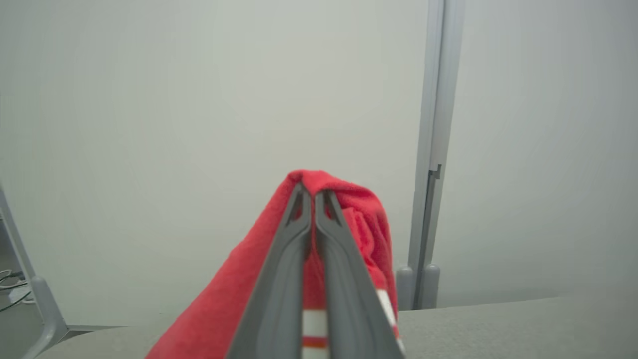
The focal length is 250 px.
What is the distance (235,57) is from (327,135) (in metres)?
0.239

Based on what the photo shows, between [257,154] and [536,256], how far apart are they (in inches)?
29.80

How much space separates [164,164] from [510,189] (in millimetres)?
802

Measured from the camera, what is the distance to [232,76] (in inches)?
19.24

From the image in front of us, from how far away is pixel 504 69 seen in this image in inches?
19.71

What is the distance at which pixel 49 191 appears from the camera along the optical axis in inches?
21.60

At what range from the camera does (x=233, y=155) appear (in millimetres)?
531

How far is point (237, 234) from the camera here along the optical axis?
0.580 meters

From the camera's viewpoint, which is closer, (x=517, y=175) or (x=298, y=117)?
(x=298, y=117)

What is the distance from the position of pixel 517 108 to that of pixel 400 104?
10.42 inches

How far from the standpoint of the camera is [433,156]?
552mm

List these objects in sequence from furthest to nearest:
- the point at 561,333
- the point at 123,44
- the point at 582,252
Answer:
the point at 582,252 > the point at 123,44 > the point at 561,333

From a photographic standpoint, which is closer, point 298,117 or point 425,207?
point 298,117

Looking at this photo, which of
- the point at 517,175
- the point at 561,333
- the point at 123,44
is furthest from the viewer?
the point at 517,175

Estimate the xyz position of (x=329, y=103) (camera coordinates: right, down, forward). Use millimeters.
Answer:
(24, -143, 507)

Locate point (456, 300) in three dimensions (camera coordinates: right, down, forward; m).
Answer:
(0.382, 0.354, 0.663)

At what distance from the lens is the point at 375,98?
508 mm

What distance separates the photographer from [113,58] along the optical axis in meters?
0.472

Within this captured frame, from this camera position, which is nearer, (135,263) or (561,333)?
(561,333)

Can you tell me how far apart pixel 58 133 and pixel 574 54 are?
44.45 inches

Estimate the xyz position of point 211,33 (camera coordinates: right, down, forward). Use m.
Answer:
(-0.207, -0.269, 0.467)

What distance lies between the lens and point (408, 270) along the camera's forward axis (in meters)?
0.613

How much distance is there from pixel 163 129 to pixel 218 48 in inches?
8.10
